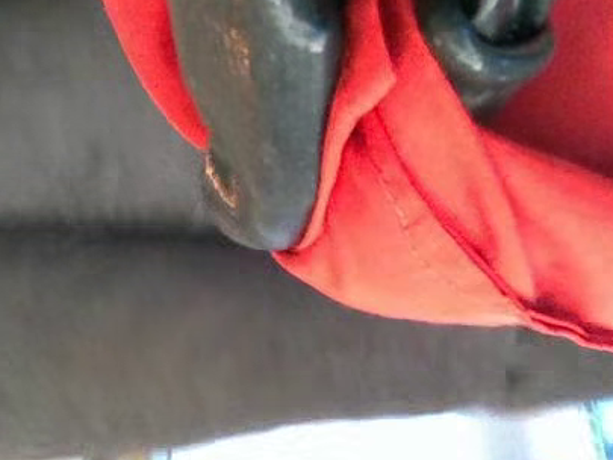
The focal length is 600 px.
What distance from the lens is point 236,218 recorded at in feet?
0.257

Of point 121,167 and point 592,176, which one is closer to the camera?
point 592,176

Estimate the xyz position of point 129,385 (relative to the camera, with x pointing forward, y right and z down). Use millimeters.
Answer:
(534, -158, 139)

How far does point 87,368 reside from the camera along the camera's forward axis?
520 mm

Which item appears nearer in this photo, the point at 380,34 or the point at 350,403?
the point at 380,34

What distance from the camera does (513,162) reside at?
0.239ft

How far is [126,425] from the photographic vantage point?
54.3 cm

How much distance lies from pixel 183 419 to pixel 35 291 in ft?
0.588

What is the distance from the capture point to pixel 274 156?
0.207 ft

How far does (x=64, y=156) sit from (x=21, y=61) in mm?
86

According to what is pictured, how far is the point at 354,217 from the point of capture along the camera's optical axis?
0.073m

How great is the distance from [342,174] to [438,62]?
1.7cm

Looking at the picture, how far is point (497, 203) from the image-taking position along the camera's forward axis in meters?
0.068

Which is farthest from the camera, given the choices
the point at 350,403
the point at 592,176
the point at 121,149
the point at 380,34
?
the point at 350,403

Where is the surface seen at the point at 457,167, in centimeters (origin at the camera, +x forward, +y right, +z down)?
(6.5, 1.7, -0.7)

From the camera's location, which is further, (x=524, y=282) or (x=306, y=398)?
(x=306, y=398)

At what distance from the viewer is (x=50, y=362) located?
0.511 meters

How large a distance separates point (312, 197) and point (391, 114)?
13 millimetres

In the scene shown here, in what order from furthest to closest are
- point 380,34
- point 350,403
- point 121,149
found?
point 350,403 > point 121,149 > point 380,34

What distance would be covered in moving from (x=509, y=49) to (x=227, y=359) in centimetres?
53.3

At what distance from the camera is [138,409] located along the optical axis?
54.1cm

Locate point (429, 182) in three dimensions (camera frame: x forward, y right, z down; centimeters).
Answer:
(6.6, 1.4, -0.5)

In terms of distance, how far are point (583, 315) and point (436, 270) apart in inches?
0.94
